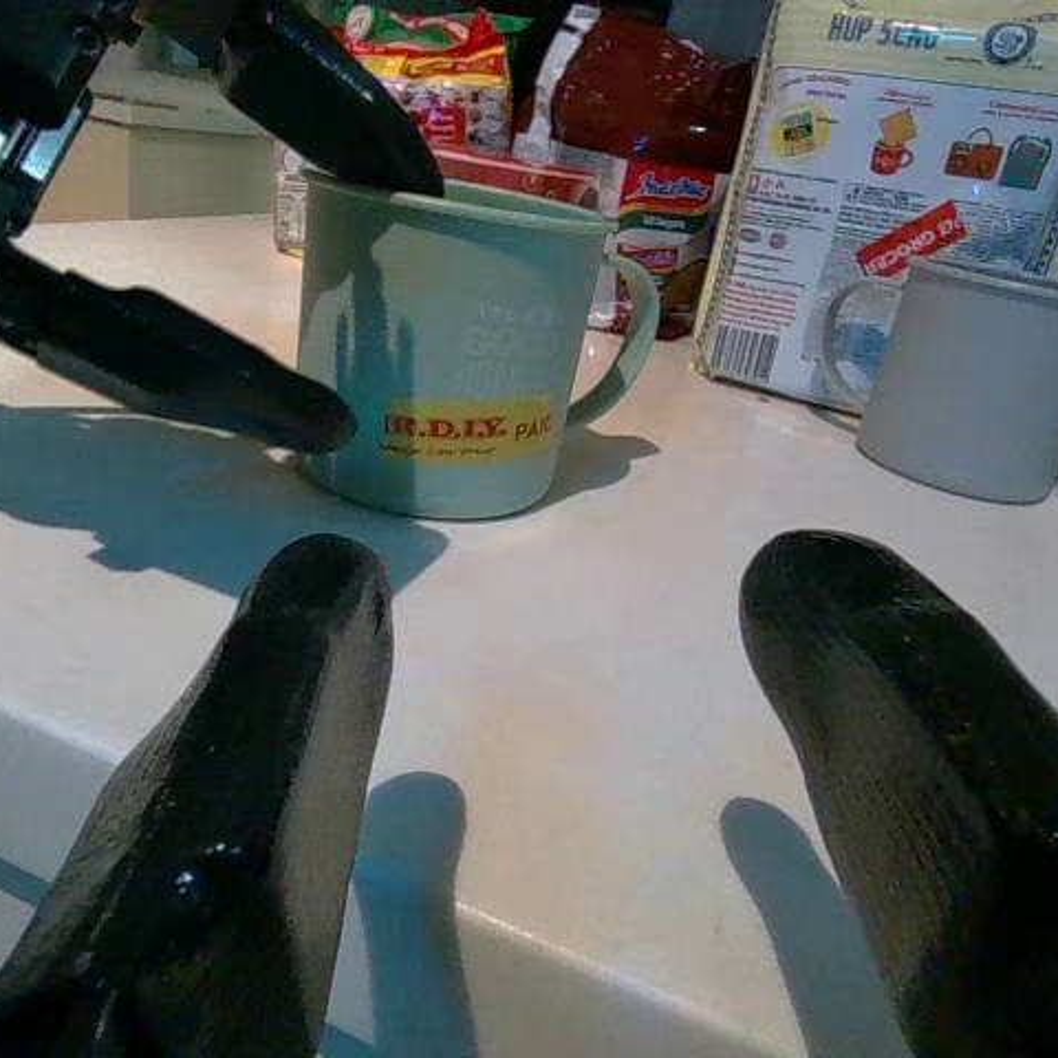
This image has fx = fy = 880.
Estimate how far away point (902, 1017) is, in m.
0.073
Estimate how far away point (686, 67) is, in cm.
48.3
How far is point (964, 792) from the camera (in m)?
0.063
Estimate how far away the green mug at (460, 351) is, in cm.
23.3
